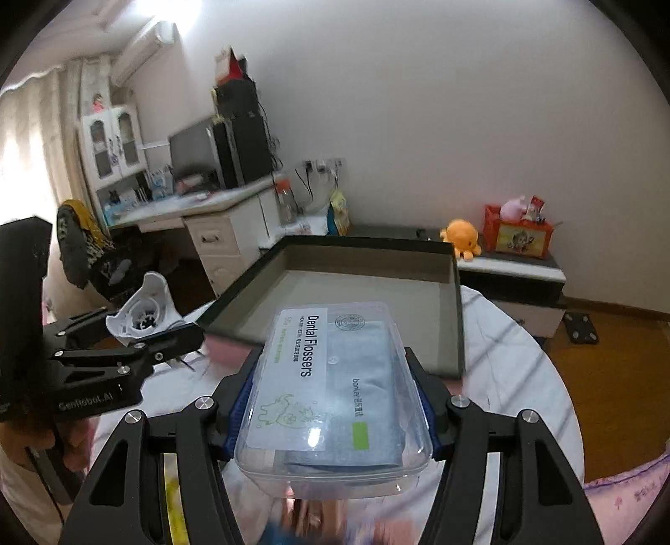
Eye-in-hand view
Compute the depth of the point at (135, 277) in camera coordinates. Give it in feet. Answer: around 4.7 feet
How far from the camera would you say the point at (139, 178) is? Give it in feet. Answer: around 5.8 feet
How far apart are the point at (155, 127) and the point at (250, 197) in real space, point to point? Give it in feet. Answer: around 4.7 feet
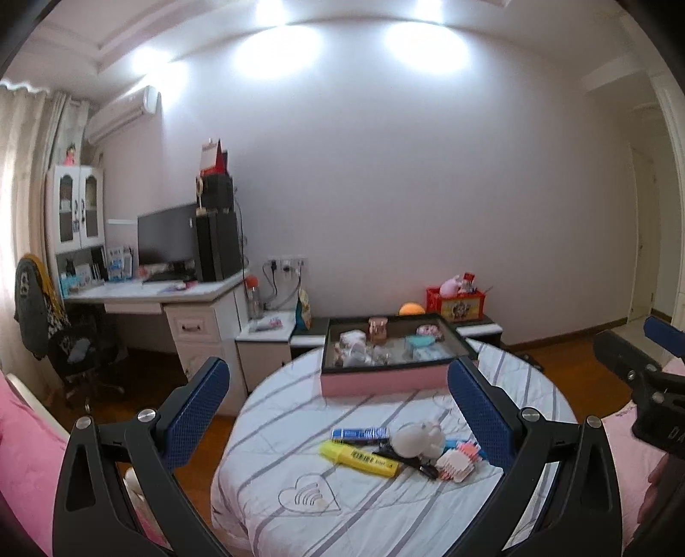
Compute the depth of the point at (492, 240) in camera coordinates. Give it in feet. Answer: around 5.0 feet
How far from the camera would you say the point at (509, 349) is? Give it in feet. Answer: around 5.4 feet
How far apart are the point at (364, 194) and the point at (207, 492) in real space, point to point? Give it in feet. Answer: around 5.7 feet
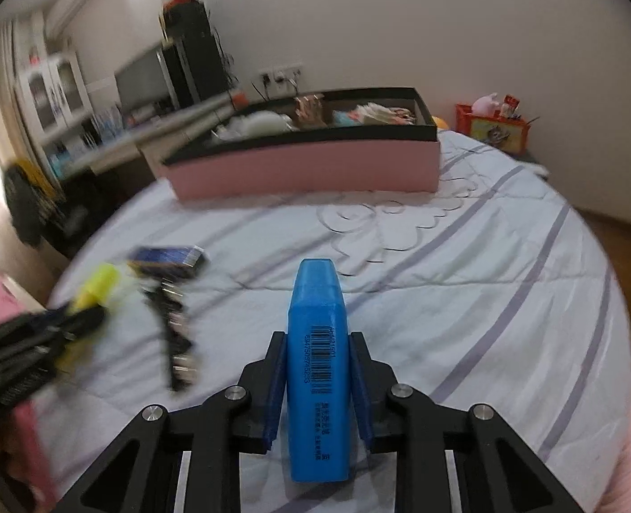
Compute the depth of the point at (192, 370) in camera coordinates. Give it in feet. Answer: around 0.4 feet
How far from the camera would you say the point at (415, 415) is? Give it in feet. Answer: around 0.2 feet
How far apart are the point at (367, 166) and the point at (274, 143) in real space, point to point? Give it in feet. Answer: around 0.3 feet
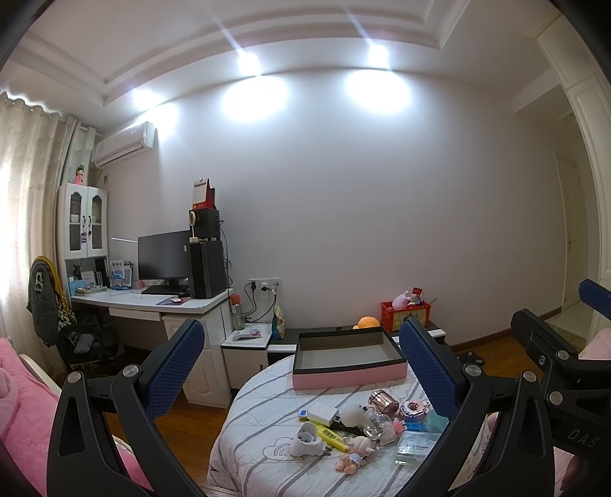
Compute the depth of the point at (453, 170) in camera coordinates. Give it in feet. Answer: around 5.2 feet
How far from the camera would you say the point at (421, 216) is? Give it in feet. Answer: around 5.3 feet
How far apart are the point at (444, 92) and the point at (421, 216) in real space, point to point? Give it in feet. Answer: around 4.3 feet
